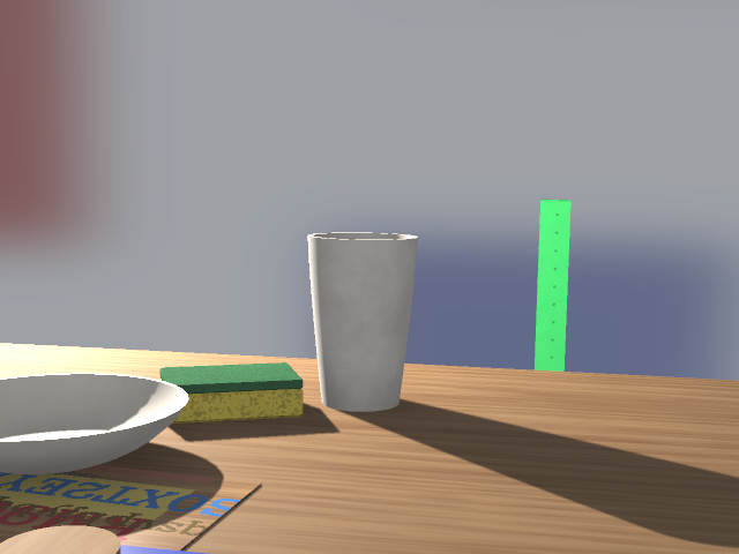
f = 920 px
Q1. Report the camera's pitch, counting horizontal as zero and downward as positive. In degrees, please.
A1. Approx. 6 degrees.

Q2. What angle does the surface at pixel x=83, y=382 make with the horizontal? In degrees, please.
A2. Approx. 54 degrees.

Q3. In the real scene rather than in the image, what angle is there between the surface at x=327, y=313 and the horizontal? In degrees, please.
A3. Approx. 85 degrees.

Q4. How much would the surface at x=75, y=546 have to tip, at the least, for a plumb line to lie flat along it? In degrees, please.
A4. Approx. 90 degrees.

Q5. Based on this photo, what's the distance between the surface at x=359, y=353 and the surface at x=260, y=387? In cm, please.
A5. Approx. 6.9 cm.

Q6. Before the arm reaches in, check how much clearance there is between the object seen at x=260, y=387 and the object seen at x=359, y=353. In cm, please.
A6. Approx. 1.7 cm.

